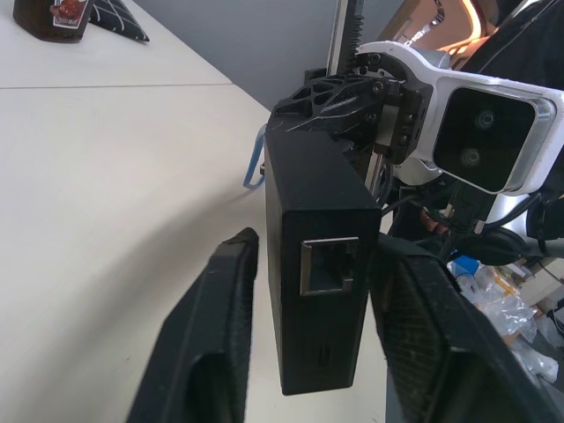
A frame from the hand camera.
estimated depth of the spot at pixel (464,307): 2.5 in.
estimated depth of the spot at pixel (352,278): 3.2 in.
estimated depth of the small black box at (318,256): 3.2 in.
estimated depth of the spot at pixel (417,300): 2.7 in.
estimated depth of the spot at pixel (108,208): 9.7 in.
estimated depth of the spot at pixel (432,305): 2.6 in.
